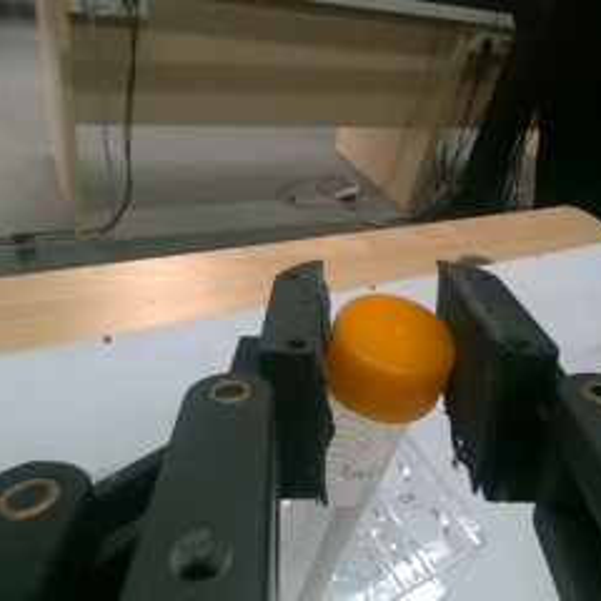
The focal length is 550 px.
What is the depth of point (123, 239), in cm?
158.1
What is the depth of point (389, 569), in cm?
18.1
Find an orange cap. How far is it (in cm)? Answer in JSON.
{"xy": [389, 356], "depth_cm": 9.3}
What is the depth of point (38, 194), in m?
1.70
